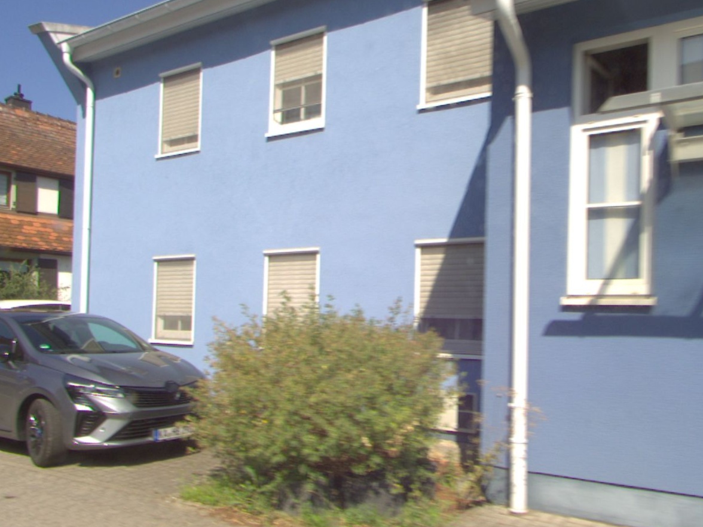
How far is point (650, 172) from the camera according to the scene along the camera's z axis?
4081mm

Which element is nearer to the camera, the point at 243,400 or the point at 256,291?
the point at 243,400

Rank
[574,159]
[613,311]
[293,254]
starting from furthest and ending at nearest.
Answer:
[293,254] → [574,159] → [613,311]

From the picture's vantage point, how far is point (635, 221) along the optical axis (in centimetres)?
417

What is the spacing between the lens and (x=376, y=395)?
3.97m

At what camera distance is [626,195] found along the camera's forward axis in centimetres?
421

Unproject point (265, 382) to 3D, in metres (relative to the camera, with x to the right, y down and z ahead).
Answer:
(-0.59, 0.81, 4.18)

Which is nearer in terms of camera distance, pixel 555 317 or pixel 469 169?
pixel 555 317

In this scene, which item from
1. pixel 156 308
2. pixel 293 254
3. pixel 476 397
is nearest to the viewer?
pixel 476 397

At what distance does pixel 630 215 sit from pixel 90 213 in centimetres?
912

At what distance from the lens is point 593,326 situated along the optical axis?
161 inches

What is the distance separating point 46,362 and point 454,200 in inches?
172

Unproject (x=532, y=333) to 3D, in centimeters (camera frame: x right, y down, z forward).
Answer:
(139, 51, 434)

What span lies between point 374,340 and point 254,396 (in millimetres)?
946

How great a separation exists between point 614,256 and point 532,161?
940mm

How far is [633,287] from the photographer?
406cm

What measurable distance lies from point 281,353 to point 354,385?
0.60 metres

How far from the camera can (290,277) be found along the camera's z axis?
7962mm

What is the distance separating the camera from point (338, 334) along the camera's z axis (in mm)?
4445

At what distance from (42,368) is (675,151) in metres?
5.82

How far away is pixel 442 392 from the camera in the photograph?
422 cm

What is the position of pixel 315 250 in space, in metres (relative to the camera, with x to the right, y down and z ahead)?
(-0.44, -0.15, 7.71)

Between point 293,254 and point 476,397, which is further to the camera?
point 293,254
